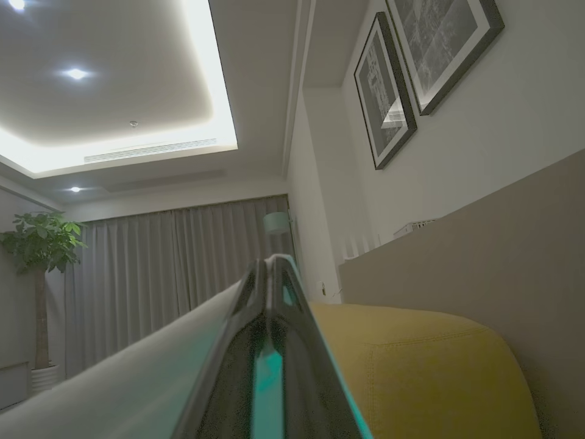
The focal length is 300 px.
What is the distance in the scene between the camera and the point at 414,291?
0.937 m

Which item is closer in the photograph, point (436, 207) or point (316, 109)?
point (436, 207)

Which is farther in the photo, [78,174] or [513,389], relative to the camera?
[78,174]

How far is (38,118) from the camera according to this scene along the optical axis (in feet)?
8.318

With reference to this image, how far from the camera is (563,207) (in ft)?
1.503

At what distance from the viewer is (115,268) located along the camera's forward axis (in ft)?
11.991

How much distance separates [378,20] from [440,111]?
0.628 meters

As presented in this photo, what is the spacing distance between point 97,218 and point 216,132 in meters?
2.079

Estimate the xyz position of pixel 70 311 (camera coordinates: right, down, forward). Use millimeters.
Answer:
(-2806, 1155, 3466)

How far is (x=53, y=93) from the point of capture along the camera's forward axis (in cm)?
230.7

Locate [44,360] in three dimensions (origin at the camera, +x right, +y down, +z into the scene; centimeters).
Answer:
(-256.5, 144.9, 274.2)

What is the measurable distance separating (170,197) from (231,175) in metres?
0.882

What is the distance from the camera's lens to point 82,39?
1930 millimetres

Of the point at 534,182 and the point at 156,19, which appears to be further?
the point at 156,19

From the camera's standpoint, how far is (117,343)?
339.0 cm

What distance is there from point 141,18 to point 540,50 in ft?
6.871

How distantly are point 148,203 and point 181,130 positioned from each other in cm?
134.2

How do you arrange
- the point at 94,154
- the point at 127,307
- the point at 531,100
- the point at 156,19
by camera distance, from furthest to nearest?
1. the point at 127,307
2. the point at 94,154
3. the point at 156,19
4. the point at 531,100

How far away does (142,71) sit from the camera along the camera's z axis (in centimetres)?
229.1

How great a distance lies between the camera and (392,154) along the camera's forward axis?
156.3cm

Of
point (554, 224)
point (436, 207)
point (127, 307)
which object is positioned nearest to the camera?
point (554, 224)

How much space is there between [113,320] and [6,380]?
4.547ft

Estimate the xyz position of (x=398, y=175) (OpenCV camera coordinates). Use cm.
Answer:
(52.3, -21.2, 155.7)
